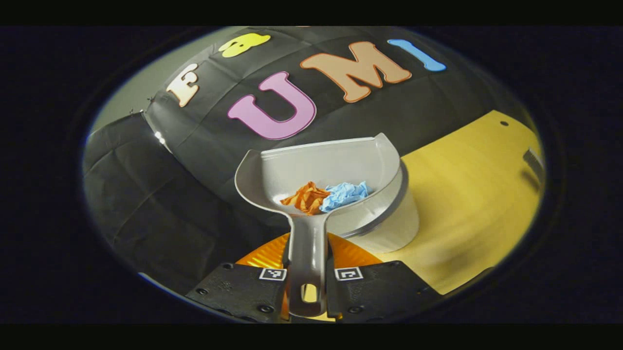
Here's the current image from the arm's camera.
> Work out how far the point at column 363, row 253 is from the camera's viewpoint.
9.2 cm
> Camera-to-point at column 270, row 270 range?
6.8 cm
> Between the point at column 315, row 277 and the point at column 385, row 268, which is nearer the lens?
The point at column 385, row 268
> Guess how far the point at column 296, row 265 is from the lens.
9.1 cm
